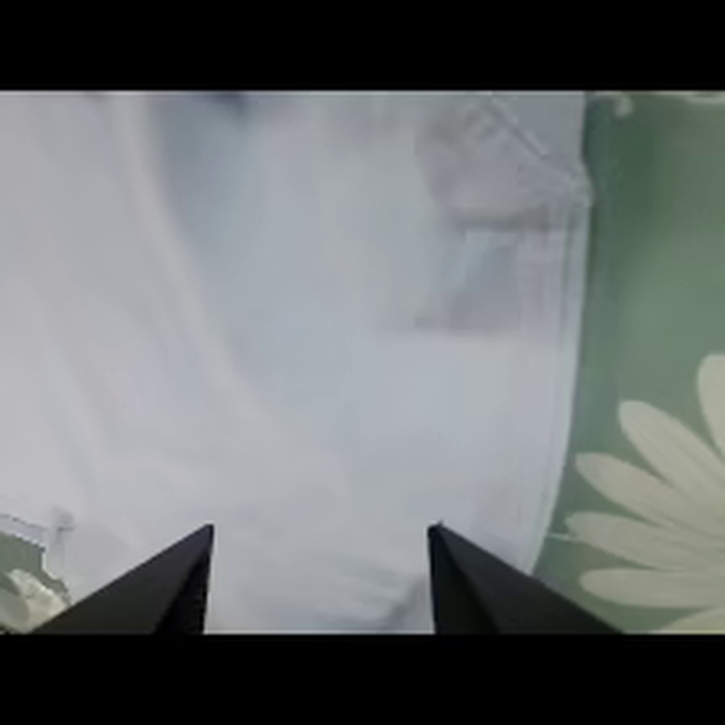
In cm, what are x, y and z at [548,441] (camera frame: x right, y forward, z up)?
(6.4, 20.5, -1.1)

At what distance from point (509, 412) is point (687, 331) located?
0.172ft

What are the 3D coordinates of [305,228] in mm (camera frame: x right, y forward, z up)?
(-3, 212, 50)

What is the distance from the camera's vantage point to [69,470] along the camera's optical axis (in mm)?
371

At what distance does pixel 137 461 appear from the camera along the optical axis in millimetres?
333

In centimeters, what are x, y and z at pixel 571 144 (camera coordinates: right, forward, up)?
(5.5, 16.1, 5.6)

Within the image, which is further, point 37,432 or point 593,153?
point 37,432

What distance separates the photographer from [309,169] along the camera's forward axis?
20.1cm

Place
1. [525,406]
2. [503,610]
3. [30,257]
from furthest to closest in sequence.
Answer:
[30,257] > [525,406] > [503,610]

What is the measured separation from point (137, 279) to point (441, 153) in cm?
13.0

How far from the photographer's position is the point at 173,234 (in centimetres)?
24.3

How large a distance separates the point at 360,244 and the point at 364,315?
0.88 inches

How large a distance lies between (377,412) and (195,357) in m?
0.076

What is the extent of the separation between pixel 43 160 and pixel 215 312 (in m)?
0.080

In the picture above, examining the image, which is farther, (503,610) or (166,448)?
(166,448)

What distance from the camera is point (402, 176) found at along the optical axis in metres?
0.186

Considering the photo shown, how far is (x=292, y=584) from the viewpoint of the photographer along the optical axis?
319 mm

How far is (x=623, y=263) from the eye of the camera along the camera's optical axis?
168mm

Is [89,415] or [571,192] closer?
[571,192]

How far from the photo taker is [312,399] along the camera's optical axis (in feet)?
0.813

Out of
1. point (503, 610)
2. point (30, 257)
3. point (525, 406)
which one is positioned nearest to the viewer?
point (503, 610)

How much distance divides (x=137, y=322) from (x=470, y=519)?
0.465 ft

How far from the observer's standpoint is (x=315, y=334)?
0.760 ft
